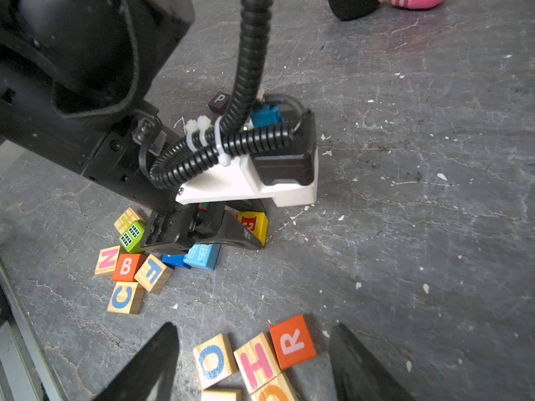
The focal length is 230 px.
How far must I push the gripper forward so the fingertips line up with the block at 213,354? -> 2.2 in forward.
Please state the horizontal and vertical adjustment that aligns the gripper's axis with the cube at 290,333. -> 1.0 in to the right and 3.2 in down should do it.
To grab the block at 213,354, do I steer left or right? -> For the block at 213,354, it's left.
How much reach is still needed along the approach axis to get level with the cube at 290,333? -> Close to 2.3 in.
